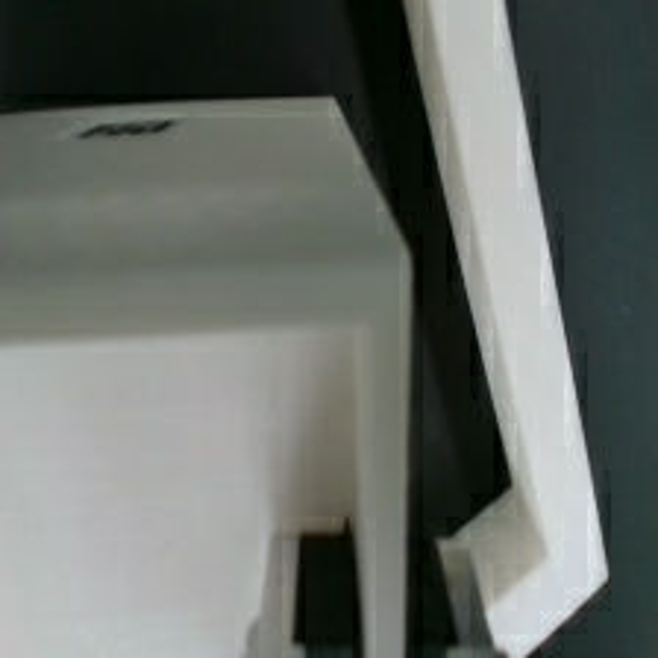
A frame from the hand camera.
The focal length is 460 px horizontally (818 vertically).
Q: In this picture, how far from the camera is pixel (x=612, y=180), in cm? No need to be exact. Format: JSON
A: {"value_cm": 18}
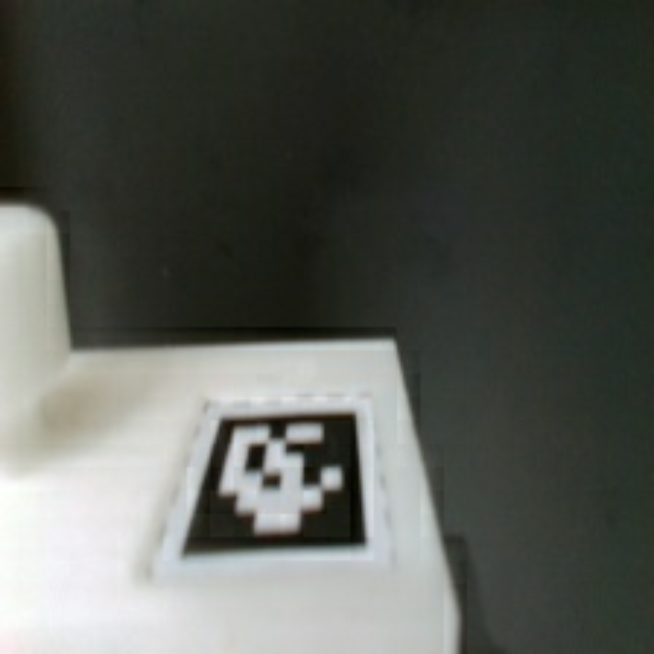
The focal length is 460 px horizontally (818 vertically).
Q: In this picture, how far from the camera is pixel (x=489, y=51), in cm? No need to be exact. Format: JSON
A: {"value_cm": 12}
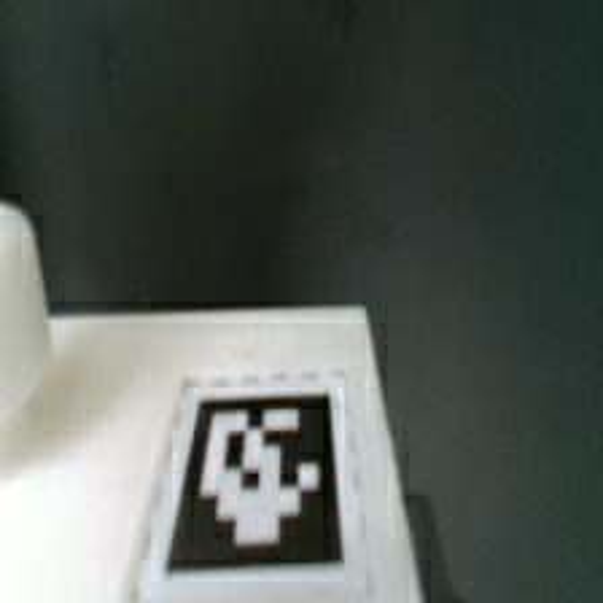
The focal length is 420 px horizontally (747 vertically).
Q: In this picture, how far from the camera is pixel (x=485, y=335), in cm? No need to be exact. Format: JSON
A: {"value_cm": 13}
